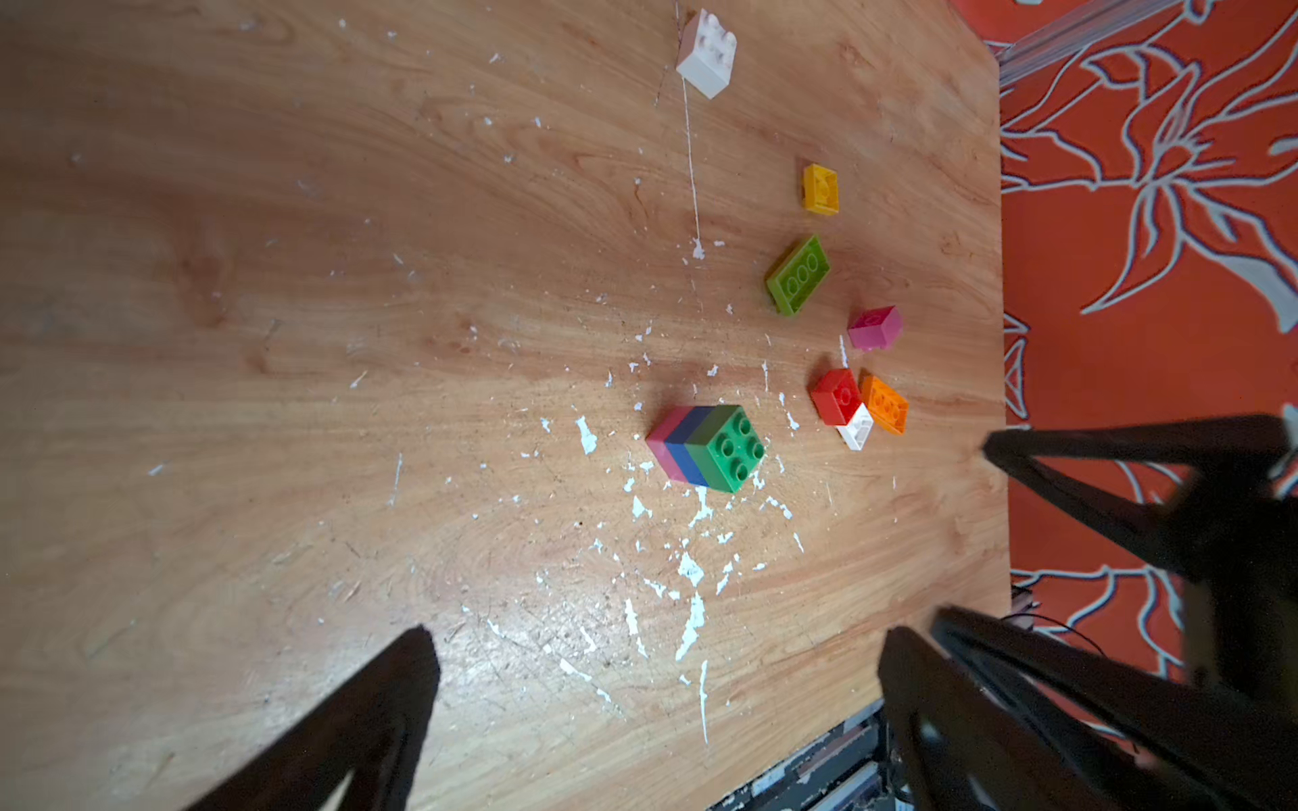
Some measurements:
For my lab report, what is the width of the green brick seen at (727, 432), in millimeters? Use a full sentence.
A grasp on the green brick seen at (727, 432) requires a jaw opening of about 34 millimeters.
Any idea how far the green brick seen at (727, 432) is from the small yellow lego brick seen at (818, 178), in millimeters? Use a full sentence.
In the real scene, the green brick seen at (727, 432) and the small yellow lego brick seen at (818, 178) are separated by 246 millimeters, point to point.
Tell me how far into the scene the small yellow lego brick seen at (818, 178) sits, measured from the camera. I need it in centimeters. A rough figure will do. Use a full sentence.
The camera sees the small yellow lego brick seen at (818, 178) at a depth of 37 centimeters.
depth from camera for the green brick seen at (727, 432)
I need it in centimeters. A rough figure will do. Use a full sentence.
The z-distance from the camera to the green brick seen at (727, 432) is 24 centimeters.
